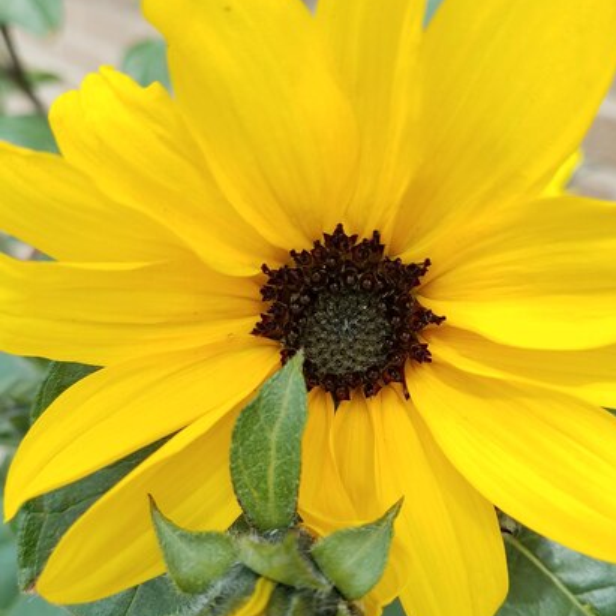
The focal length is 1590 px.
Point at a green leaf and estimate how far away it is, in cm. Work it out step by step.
Pixel: (270, 448)
Edge pixels: (260, 529), (288, 361)
Apparent span = √((288 - 260)² + (529 - 361)²) = 170 px
Actual span ≈ 2.2 cm
Depth = focal length × actual span / apparent span = 1590 × 2.2 / 170 = 20.6 cm
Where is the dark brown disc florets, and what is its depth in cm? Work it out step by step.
Pixel: (346, 313)
Edge pixels: (263, 267), (429, 360)
Apparent span = √((429 - 263)² + (360 - 267)²) = 190 px
Actual span ≈ 3.1 cm
Depth = focal length × actual span / apparent span = 1590 × 3.1 / 190 = 25.9 cm
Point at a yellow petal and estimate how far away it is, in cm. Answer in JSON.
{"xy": [254, 92], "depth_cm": 22.1}
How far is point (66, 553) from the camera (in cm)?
23.5
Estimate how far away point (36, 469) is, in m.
0.232
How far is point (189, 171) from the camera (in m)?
0.232
